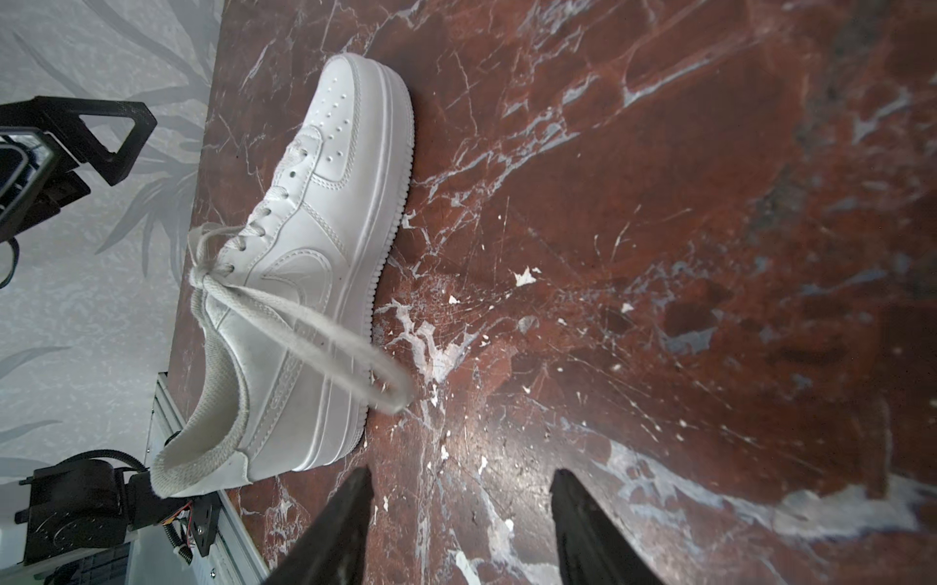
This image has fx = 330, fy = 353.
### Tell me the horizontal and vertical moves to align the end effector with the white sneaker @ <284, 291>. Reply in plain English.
Go 99 millimeters left and 2 millimeters up.

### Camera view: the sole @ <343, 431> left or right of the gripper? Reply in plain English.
Left, judging by the image.

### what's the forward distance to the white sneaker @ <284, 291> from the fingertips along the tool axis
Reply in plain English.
Close to 114 millimeters.

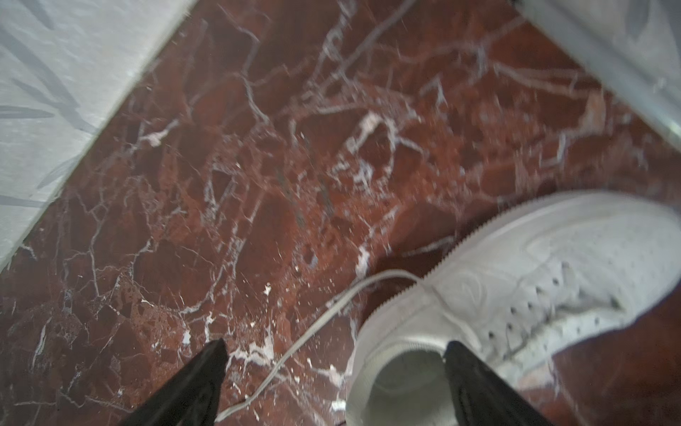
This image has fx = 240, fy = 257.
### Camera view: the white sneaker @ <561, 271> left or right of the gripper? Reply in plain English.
Right, judging by the image.

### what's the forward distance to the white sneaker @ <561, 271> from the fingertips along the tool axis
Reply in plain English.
Close to 76 millimeters.

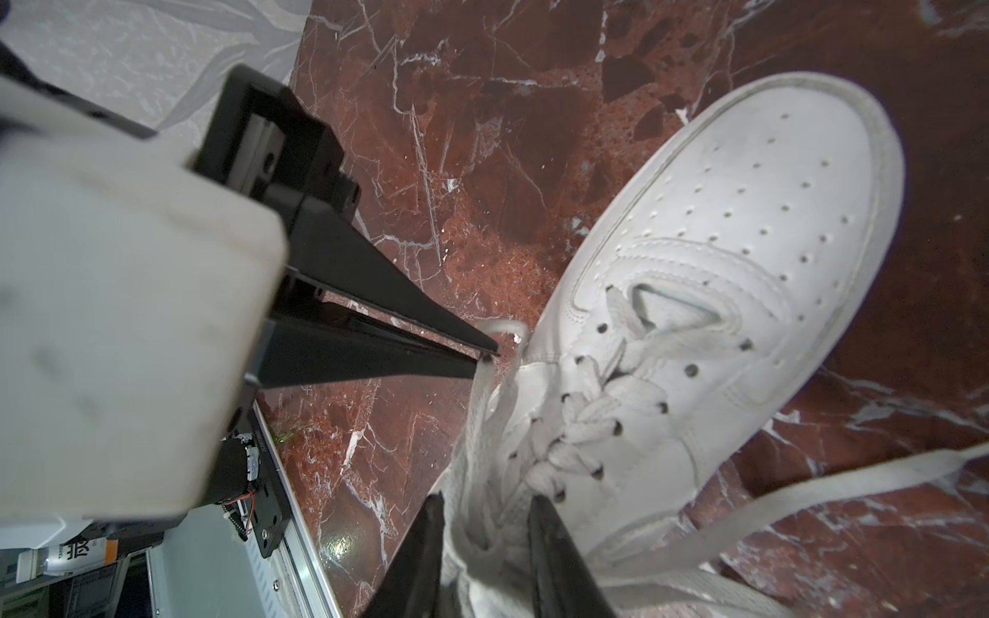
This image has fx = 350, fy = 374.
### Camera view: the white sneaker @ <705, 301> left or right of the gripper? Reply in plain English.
Right, judging by the image.

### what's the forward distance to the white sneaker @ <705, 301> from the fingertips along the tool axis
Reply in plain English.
Close to 26 millimeters.

